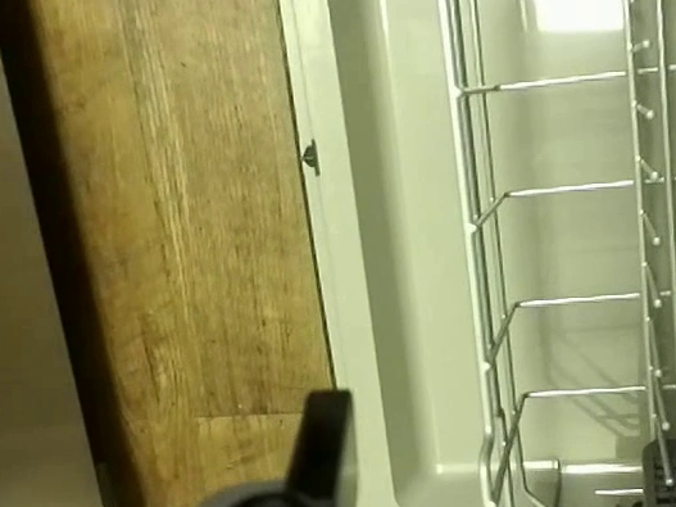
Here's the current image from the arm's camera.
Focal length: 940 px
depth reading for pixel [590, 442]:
23.9 in
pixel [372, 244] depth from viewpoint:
24.4 in
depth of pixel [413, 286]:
24.8 in
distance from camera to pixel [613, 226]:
22.8 in
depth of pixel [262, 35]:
32.0 in
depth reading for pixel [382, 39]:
23.9 in
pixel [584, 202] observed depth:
22.9 in
